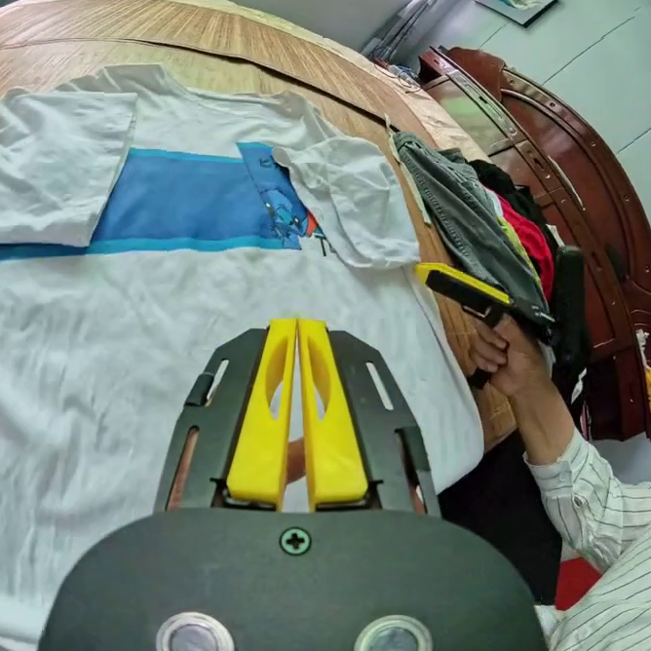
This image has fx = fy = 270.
Do you see a white t-shirt anywhere?

Yep.

How far into the scene is the spot at pixel (92,173), counting from the camera? In centimetres, please.

25.1 centimeters.

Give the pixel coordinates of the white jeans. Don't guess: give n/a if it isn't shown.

n/a

